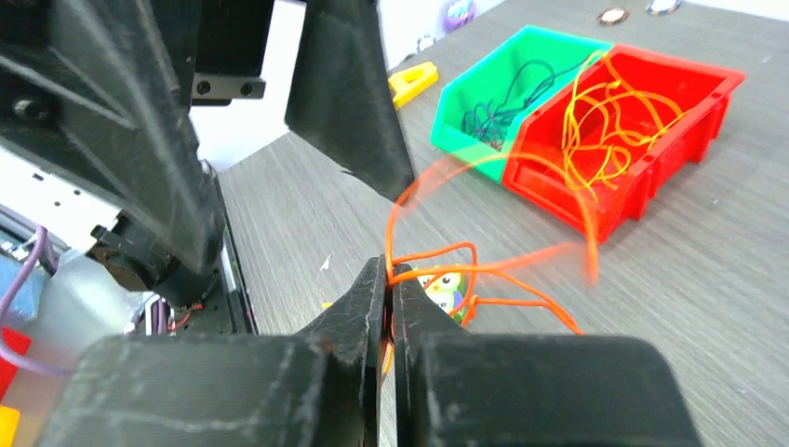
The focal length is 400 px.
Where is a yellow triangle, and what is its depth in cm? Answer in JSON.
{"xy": [412, 79], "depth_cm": 64.9}
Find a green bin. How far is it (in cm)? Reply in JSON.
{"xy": [541, 50], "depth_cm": 48.8}
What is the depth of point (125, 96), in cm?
9.4
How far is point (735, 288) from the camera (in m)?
0.309
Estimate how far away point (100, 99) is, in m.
0.100
